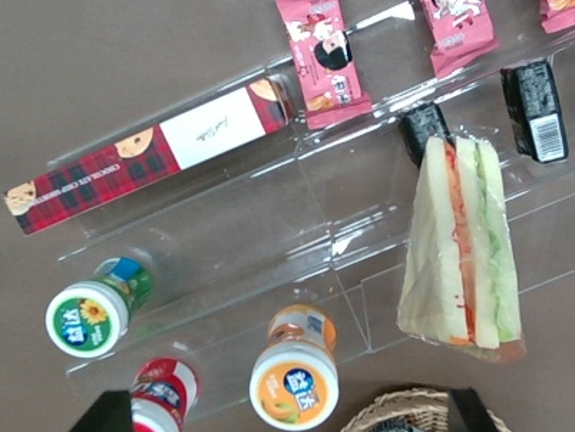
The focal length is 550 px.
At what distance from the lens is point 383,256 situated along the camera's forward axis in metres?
0.554

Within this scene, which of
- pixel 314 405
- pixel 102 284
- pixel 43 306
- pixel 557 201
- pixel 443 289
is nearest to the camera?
pixel 443 289

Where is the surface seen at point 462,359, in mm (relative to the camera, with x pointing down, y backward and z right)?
(152, -573, 186)

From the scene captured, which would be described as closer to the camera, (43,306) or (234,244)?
(234,244)

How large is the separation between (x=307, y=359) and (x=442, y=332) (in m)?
0.085

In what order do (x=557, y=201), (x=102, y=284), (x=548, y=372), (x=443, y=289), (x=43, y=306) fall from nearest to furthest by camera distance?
(x=443, y=289)
(x=102, y=284)
(x=557, y=201)
(x=548, y=372)
(x=43, y=306)

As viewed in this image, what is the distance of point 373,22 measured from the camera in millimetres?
507

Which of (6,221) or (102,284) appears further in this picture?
(6,221)

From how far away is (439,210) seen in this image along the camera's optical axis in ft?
1.128

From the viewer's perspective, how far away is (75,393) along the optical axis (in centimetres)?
62.3

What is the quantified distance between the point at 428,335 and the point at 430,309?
1.6cm

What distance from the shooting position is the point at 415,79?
0.514 meters

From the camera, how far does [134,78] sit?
542 millimetres

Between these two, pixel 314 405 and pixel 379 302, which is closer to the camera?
pixel 314 405

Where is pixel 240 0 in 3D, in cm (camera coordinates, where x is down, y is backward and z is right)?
(-20.1, -51.7, -4.3)

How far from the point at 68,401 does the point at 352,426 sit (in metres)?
0.313

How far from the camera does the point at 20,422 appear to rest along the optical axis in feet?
2.098

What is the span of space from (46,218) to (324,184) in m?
0.248

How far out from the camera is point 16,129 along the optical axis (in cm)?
56.6

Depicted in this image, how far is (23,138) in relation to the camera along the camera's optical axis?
567 millimetres

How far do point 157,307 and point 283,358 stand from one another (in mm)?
280

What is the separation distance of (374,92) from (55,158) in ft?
1.062

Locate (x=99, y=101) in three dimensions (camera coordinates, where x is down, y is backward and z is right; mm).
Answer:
(-112, -551, -182)
